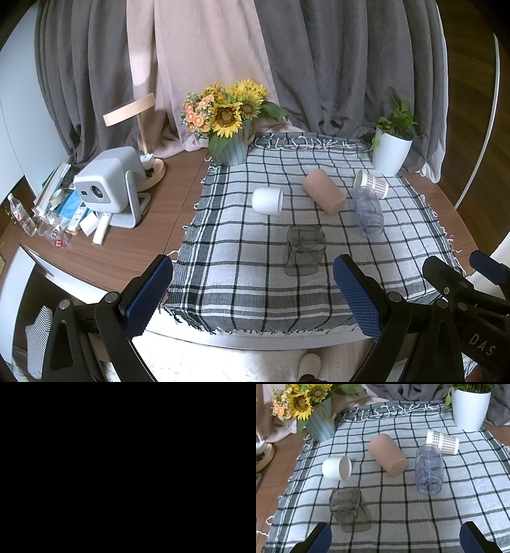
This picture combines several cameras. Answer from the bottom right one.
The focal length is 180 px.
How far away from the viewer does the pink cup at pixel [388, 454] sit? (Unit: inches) About 18.0 in from the camera.
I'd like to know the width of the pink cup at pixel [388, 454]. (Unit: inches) I'd say 2.8 in.
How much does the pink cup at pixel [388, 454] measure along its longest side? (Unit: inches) Roughly 4.9 in.
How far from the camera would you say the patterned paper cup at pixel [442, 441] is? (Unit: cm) 48.1 cm.
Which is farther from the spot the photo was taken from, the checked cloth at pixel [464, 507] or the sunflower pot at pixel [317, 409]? the sunflower pot
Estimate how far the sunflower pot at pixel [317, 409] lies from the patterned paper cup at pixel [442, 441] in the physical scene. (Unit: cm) ~42.7 cm
